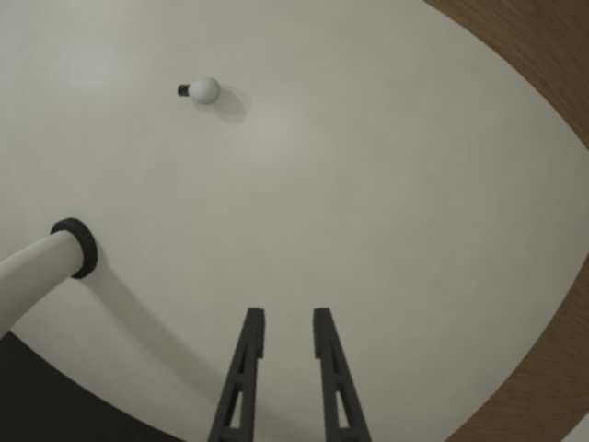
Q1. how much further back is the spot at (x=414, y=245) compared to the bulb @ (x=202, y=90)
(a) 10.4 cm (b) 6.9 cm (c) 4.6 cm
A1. b

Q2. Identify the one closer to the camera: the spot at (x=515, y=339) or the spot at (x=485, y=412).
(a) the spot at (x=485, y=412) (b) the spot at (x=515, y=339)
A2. b

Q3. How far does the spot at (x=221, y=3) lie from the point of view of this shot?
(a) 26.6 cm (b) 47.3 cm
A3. a

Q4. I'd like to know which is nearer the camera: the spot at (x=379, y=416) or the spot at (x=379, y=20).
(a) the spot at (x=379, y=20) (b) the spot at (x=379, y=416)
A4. a

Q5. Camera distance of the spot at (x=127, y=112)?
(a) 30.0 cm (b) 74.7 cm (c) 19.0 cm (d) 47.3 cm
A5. a

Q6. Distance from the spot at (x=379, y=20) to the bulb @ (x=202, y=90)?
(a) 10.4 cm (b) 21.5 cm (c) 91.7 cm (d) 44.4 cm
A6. b

